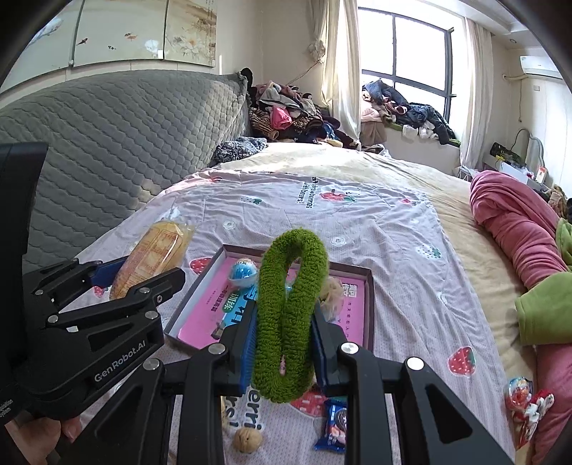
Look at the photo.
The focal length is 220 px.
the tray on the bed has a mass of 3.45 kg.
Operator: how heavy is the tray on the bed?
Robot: the tray has a mass of 3.45 kg.
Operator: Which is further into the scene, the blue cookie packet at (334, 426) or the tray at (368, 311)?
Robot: The tray is further.
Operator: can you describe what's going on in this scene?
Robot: a black gripper is reaching over a bed covered with a patterned sheet, with a fuzzy green loop near its jaws. a dark-rimmed tray with a pink base sits on the bed with a few small items in it. clothes are piled up in the background near a bright window.
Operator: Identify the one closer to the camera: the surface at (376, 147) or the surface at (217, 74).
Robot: The surface at (217, 74) is the nearer one.
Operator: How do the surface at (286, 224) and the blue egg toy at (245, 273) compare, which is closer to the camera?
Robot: Closer: the blue egg toy at (245, 273)
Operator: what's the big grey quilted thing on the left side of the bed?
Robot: a padded headboard
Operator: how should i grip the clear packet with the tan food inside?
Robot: gently, so the contents don't crush
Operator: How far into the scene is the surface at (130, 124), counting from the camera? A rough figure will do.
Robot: It's roughly 585 millimeters from the lens.
